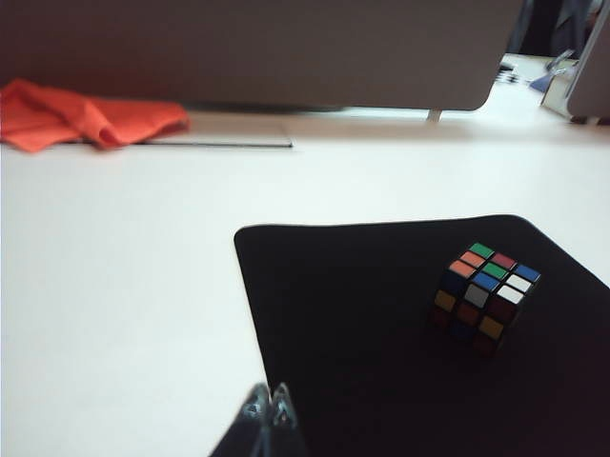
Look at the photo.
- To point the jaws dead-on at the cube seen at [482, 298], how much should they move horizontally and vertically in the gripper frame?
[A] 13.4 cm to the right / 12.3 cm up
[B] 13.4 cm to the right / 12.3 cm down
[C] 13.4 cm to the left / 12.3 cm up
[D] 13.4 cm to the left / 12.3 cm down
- B
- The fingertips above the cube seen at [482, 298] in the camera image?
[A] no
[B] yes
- A
